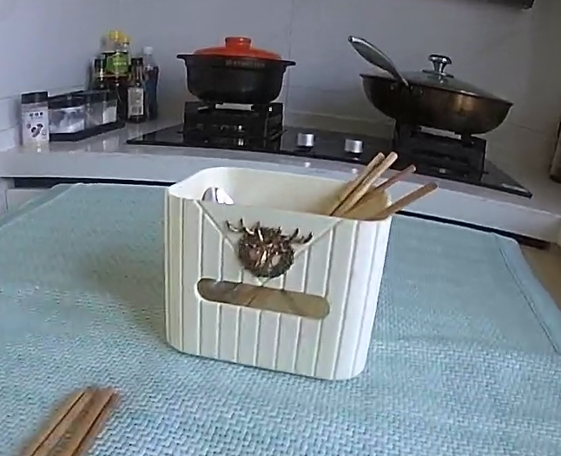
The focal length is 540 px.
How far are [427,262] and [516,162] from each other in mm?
824

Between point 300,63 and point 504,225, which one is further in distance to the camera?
point 300,63

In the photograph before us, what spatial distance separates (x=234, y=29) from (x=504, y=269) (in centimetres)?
97.2

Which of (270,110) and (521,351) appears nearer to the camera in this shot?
(521,351)

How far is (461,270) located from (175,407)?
438mm

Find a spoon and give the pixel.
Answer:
[217, 195]

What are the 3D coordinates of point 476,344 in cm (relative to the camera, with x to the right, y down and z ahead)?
(17.7, 9.6, 44.9)

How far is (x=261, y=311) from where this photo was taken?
373 mm

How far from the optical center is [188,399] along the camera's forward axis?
1.092 feet

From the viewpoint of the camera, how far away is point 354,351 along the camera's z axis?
374 millimetres

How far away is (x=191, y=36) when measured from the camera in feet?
4.463

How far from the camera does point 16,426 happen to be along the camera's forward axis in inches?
11.54

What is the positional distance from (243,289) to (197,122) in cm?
77.8

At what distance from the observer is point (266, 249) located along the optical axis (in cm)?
35.5

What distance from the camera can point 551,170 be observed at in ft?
4.240

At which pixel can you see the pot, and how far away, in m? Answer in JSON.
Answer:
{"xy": [234, 72], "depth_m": 1.052}

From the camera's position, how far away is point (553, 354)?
453mm

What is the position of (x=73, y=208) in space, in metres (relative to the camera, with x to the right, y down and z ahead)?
(-0.306, -0.040, 0.764)

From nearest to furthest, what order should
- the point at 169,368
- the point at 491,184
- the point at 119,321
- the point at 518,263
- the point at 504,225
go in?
1. the point at 169,368
2. the point at 119,321
3. the point at 518,263
4. the point at 504,225
5. the point at 491,184
